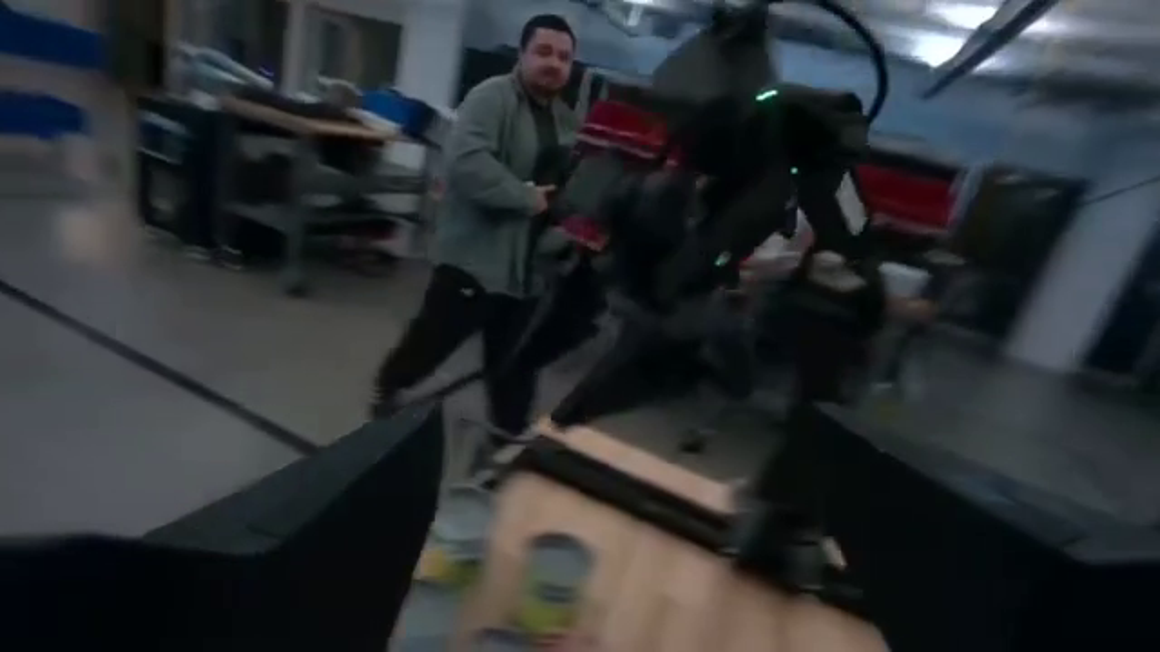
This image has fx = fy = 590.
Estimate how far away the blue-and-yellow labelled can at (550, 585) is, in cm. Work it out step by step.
True span ≈ 5.1 cm
Endpoints: (525, 580), (584, 592)
Span in the image = √((584 - 525)² + (592 - 580)²) = 60 px
Depth = focal length · true span / span in the image = 590 · 5.1 / 60 = 50.1 cm
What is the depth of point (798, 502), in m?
0.719
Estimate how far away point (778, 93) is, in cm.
31.0
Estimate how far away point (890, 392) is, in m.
3.434
